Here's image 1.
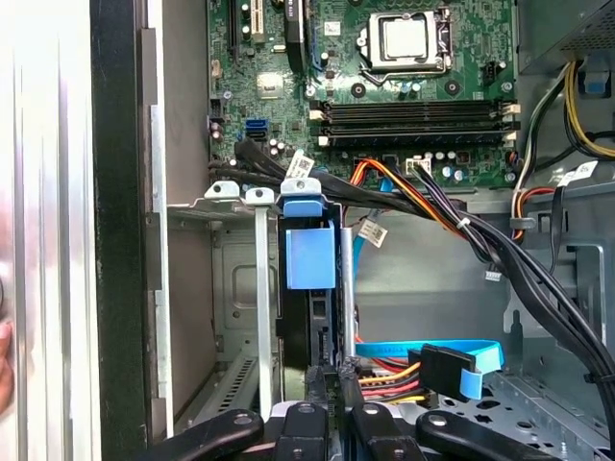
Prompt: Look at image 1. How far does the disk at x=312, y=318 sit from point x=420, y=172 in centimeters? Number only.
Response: 14.9

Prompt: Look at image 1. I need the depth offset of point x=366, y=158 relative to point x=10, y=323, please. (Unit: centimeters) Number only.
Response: -5.4

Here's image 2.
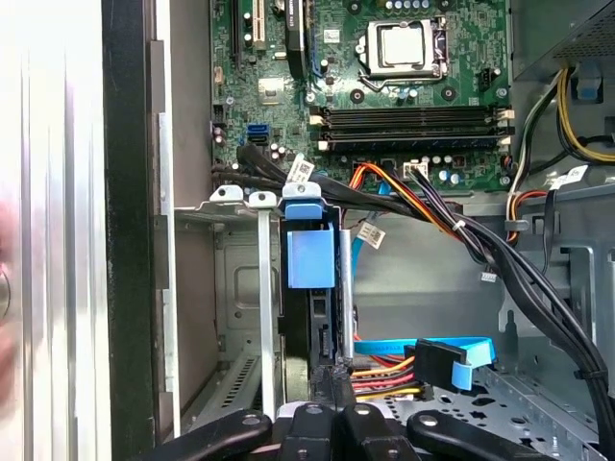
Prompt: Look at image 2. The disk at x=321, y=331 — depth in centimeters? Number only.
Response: 17.9

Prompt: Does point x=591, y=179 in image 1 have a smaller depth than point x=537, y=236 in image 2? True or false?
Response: True.

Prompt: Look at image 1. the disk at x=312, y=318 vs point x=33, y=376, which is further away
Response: point x=33, y=376

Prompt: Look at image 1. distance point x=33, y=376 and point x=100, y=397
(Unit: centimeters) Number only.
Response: 24.9

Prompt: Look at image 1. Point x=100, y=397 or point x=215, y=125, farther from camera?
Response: point x=215, y=125

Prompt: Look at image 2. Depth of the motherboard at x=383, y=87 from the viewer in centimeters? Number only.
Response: 31.3

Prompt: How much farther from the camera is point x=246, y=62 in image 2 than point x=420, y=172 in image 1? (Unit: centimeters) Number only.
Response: 4.7

